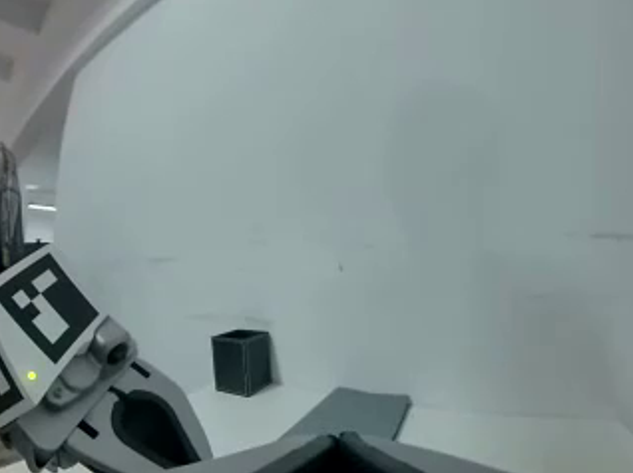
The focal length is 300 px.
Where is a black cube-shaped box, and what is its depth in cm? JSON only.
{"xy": [237, 360], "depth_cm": 59.8}
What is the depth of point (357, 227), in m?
0.575
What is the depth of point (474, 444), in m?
0.401
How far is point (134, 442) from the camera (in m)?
0.166
